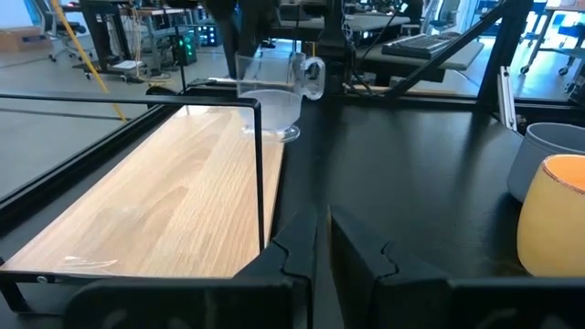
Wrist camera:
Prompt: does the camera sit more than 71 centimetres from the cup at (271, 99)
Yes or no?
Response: no

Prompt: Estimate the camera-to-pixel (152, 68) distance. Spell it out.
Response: three hundred eighty-three centimetres

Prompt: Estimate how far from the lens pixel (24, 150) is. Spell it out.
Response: two hundred fifteen centimetres

